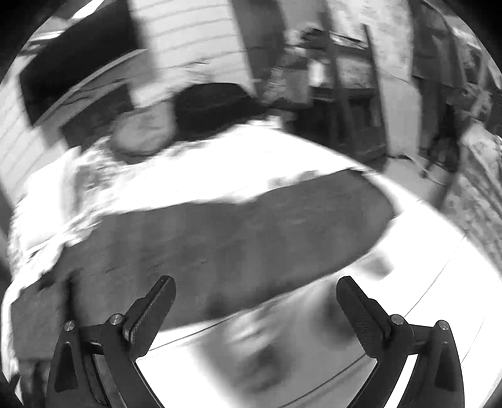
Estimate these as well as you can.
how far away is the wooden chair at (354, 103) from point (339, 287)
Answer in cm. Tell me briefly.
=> ~104.7 centimeters
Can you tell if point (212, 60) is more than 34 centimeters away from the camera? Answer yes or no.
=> Yes.
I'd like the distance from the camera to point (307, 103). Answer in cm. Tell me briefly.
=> Close to 74.3 centimeters.
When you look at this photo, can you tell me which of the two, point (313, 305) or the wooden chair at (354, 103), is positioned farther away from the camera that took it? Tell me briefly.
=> It's the wooden chair at (354, 103).
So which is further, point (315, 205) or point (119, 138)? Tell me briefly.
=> Point (119, 138) is more distant.
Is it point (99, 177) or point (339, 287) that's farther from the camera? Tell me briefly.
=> The more distant is point (99, 177).
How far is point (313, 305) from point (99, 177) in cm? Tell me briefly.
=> approx 96.6 centimeters
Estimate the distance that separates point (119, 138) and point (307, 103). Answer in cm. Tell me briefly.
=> Somewhere around 90.3 centimeters.
